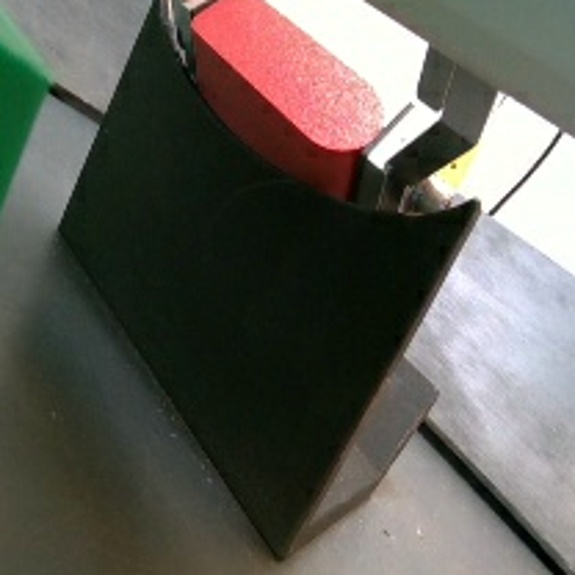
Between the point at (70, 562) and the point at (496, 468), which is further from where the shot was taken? the point at (496, 468)
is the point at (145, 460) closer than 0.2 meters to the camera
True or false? true
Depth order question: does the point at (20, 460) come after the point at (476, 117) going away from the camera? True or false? false
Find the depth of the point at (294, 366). 0.107 meters
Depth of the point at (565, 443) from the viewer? 0.304 meters
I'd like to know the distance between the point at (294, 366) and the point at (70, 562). 0.057 meters
